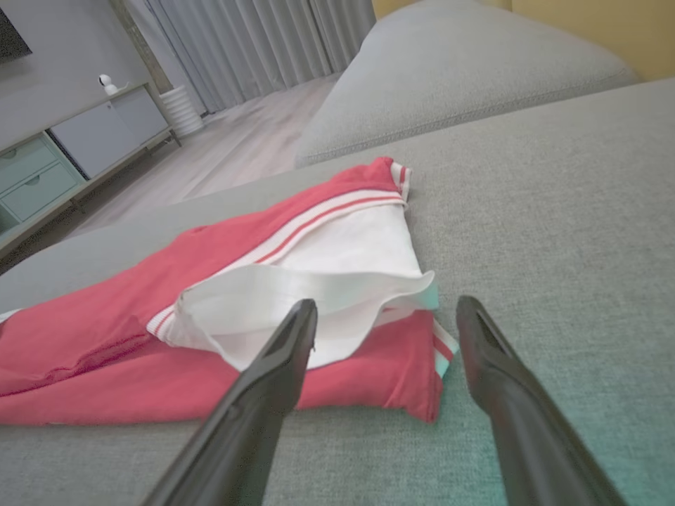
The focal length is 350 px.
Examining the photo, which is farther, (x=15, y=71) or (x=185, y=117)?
(x=185, y=117)

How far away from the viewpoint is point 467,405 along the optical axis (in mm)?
123

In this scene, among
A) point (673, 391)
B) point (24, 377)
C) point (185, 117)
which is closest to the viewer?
point (673, 391)

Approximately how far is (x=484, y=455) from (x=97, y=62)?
11.631 feet

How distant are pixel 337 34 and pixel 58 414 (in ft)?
11.83

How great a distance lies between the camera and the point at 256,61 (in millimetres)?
3466

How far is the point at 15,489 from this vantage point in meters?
0.19

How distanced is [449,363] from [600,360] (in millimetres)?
56

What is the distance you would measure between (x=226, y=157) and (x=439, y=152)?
6.818ft

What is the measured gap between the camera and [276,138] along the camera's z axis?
2.13 metres

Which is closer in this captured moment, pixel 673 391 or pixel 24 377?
pixel 673 391

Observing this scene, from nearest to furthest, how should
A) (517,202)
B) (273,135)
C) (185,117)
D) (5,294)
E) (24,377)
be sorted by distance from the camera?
(517,202) → (24,377) → (5,294) → (273,135) → (185,117)

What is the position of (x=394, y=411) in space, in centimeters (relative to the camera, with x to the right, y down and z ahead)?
(2.3, 6.4, 13.4)

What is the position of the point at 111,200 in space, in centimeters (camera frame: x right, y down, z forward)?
(-136.2, -31.1, 229.7)

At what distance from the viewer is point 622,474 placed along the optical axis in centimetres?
8.9

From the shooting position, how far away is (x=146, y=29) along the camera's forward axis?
321.3 cm

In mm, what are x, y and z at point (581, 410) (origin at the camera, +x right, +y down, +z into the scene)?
(84, 54, 106)

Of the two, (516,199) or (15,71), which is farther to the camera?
(15,71)

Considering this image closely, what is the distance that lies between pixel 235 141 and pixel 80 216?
102.4cm

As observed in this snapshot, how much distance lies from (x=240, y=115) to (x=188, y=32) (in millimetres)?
983

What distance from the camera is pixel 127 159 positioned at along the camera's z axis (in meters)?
2.47

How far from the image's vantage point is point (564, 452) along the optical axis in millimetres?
53

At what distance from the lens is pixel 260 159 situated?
6.232 ft
